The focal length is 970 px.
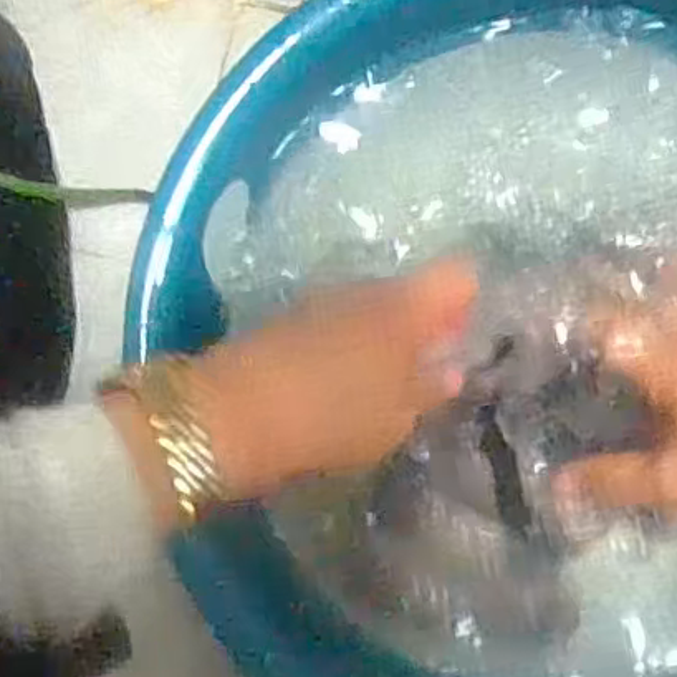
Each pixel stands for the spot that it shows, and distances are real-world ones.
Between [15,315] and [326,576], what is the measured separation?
21.4 centimetres

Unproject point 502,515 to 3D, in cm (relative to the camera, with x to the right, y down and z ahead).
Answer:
(7.9, 8.5, 46.9)

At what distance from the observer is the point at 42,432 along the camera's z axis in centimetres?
27.7

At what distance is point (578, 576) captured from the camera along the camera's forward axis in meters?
0.467

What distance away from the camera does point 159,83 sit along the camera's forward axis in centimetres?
56.9

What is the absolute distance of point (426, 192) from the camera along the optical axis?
1.498ft

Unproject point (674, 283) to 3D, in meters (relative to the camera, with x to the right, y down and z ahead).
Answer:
(0.151, -0.024, 0.433)

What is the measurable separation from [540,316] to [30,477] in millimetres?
251

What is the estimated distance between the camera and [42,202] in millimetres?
525

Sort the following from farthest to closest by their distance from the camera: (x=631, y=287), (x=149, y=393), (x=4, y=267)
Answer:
(x=4, y=267), (x=631, y=287), (x=149, y=393)

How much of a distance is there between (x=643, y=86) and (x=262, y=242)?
193 millimetres

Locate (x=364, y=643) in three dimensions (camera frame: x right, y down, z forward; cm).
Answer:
(1.3, 14.5, 46.9)

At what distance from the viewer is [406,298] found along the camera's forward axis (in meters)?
0.362

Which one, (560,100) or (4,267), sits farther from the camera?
(4,267)

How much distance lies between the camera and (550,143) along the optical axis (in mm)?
449

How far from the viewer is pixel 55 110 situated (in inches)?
22.23

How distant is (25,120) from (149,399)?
0.282m

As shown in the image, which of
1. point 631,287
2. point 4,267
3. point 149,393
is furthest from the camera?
point 4,267

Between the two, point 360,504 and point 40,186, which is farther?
point 40,186

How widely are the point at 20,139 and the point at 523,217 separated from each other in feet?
0.877

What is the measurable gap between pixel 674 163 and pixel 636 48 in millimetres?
57

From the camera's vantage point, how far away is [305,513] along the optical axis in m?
0.468
